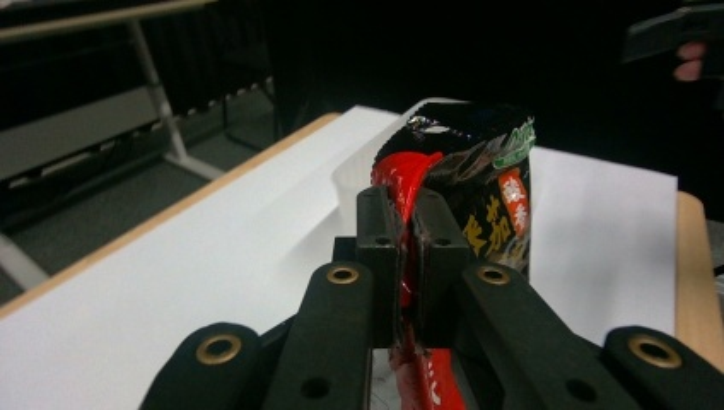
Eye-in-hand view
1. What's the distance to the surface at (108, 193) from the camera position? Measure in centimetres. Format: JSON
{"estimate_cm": 169.4}
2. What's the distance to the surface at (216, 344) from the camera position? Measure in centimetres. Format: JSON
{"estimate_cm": 5.8}
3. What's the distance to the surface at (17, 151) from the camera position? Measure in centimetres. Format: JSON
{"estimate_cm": 133.5}
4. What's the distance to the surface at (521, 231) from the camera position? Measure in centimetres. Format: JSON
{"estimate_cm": 16.9}
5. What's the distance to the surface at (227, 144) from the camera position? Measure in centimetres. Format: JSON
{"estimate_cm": 206.9}
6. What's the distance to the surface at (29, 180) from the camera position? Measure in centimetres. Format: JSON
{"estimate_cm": 174.5}
